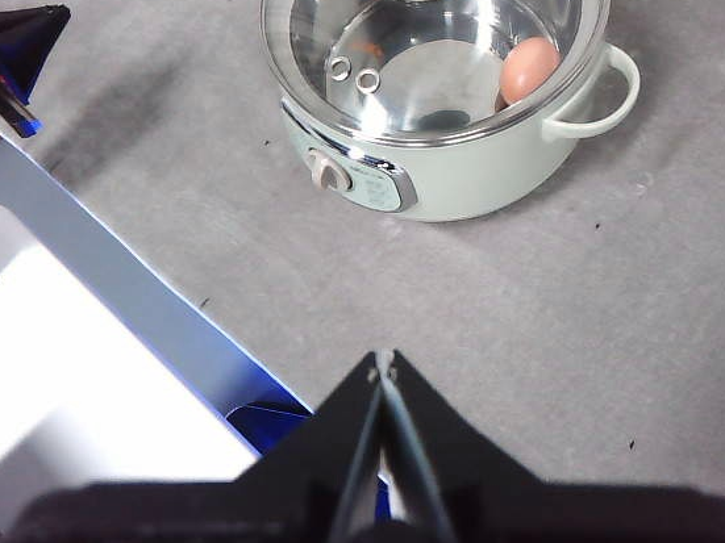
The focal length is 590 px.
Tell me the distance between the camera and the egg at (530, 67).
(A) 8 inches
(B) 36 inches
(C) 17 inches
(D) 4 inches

(C) 17 inches

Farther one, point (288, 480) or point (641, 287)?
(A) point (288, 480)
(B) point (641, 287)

(B) point (641, 287)

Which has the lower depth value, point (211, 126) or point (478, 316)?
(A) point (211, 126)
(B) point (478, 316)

(B) point (478, 316)

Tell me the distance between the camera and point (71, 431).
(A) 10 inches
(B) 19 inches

(B) 19 inches

